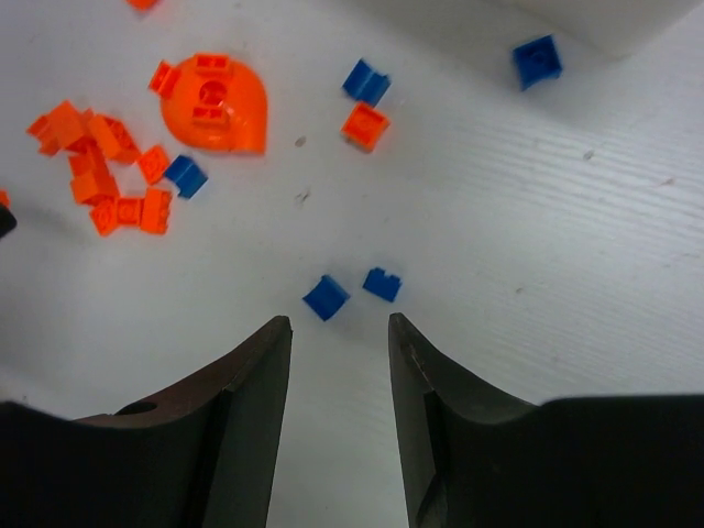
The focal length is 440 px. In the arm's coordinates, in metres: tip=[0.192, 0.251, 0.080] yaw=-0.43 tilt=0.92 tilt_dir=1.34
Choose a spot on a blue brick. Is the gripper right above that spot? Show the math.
Blue brick: at (385, 286)
Spot straight below the gripper: (375, 309)
Error right in the image ~ 0.006 m
Error up in the image ~ 0.011 m
Image right, in the arm's axes = (cos(yaw), sin(yaw)) = (cos(-0.43), sin(-0.43)) = (0.909, -0.417)
Image up, in the arm's axes = (-sin(yaw), cos(yaw)) = (0.417, 0.909)
Move = error right * image right + error up * image up = 0.006 * (0.909, -0.417) + 0.011 * (0.417, 0.909) = (0.010, 0.007) m
Goal = tip + move = (0.192, 0.251) + (0.010, 0.007) = (0.202, 0.258) m
Distance to move = sqrt(0.010**2 + 0.007**2) = 0.012 m
Lined up (within 0.02 m)? 0.012 < 0.02, so yes
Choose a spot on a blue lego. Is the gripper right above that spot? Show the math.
Blue lego: at (365, 85)
Spot straight below the gripper: (375, 309)
Error right in the image ~ 0.000 m
Error up in the image ~ 0.103 m
Image right, in the arm's axes = (cos(yaw), sin(yaw)) = (cos(-0.43), sin(-0.43)) = (0.909, -0.417)
Image up, in the arm's axes = (-sin(yaw), cos(yaw)) = (0.417, 0.909)
Move = error right * image right + error up * image up = 0.000 * (0.909, -0.417) + 0.103 * (0.417, 0.909) = (0.043, 0.094) m
Goal = tip + move = (0.192, 0.251) + (0.043, 0.094) = (0.235, 0.345) m
Distance to move = sqrt(0.043**2 + 0.094**2) = 0.103 m
Lined up (within 0.02 m)? 0.103 >= 0.02, so no
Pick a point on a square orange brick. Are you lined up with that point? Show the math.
Square orange brick: at (365, 125)
Spot straight below the gripper: (375, 309)
Error right in the image ~ -0.001 m
Error up in the image ~ 0.084 m
Image right, in the arm's axes = (cos(yaw), sin(yaw)) = (cos(-0.43), sin(-0.43)) = (0.909, -0.417)
Image up, in the arm's axes = (-sin(yaw), cos(yaw)) = (0.417, 0.909)
Move = error right * image right + error up * image up = -0.001 * (0.909, -0.417) + 0.084 * (0.417, 0.909) = (0.034, 0.077) m
Goal = tip + move = (0.192, 0.251) + (0.034, 0.077) = (0.226, 0.328) m
Distance to move = sqrt(0.034**2 + 0.077**2) = 0.084 m
Lined up (within 0.02 m)? 0.084 >= 0.02, so no
